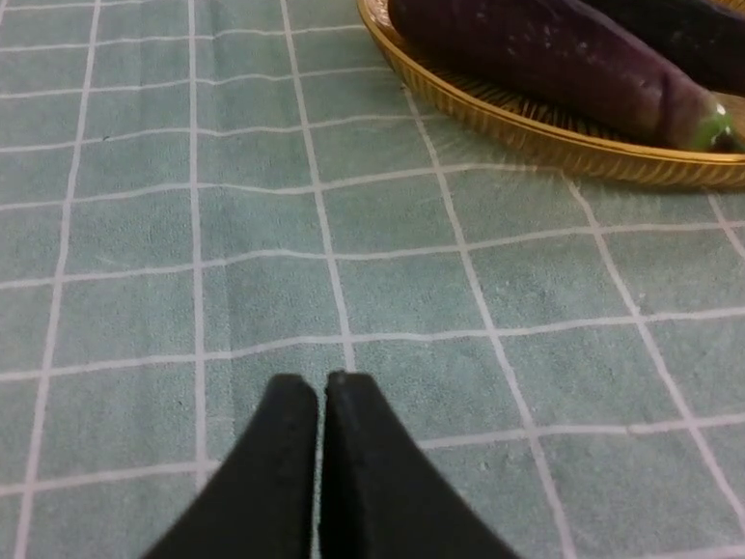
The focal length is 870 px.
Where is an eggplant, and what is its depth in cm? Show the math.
Pixel: (481, 16)
Opposite edges: (556, 103), (593, 8)
Span in pixels = sqrt((593 - 556)^2 + (103 - 8)^2) = 102 px
Actual span: about 3.9 cm
Depth = focal length * actual span / span in pixels = 870 * 3.9 / 102 = 33.3 cm
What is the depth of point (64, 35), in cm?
41.5
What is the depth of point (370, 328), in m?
0.276
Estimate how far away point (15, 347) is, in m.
0.274
